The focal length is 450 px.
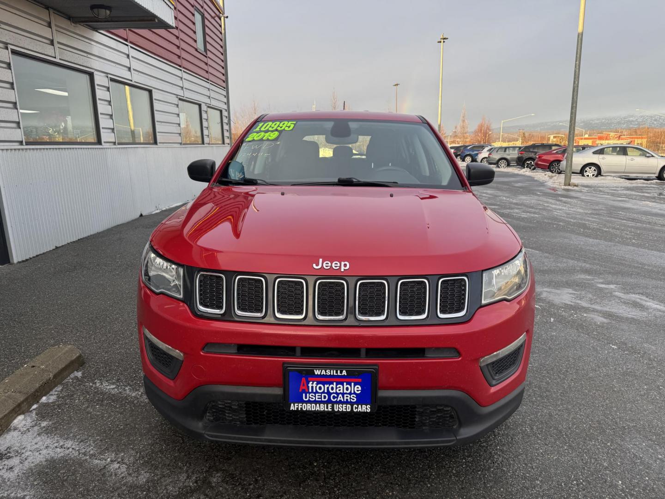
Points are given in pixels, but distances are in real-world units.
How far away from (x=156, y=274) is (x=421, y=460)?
1549mm

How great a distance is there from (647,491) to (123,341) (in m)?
3.40

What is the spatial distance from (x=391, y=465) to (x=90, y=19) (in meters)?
8.22

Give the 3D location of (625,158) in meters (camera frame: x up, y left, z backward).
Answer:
(3.90, -12.50, -19.11)

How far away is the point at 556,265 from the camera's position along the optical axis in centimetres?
586

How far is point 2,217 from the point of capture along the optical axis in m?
5.57

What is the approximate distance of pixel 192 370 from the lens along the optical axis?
181 centimetres

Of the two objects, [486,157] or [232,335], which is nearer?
[232,335]

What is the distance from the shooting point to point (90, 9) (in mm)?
7000

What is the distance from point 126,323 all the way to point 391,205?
105 inches

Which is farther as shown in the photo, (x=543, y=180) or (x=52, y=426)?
(x=543, y=180)

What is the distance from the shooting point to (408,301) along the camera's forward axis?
1774 millimetres

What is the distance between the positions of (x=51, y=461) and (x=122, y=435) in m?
0.32

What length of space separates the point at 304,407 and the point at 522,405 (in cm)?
157

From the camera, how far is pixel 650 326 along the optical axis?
12.7 feet

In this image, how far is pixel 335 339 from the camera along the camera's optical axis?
172 centimetres

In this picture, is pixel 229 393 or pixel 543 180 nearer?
pixel 229 393

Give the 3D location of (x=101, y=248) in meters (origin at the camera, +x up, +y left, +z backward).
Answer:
(0.02, 3.42, -6.62)

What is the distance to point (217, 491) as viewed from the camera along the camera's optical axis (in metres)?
1.97

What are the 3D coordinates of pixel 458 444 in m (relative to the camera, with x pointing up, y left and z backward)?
(-0.78, -0.51, -1.80)

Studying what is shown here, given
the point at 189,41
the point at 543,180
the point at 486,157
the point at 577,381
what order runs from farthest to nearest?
the point at 486,157 → the point at 543,180 → the point at 189,41 → the point at 577,381

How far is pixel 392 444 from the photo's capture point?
1764 millimetres

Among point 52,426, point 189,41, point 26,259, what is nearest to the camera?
point 52,426
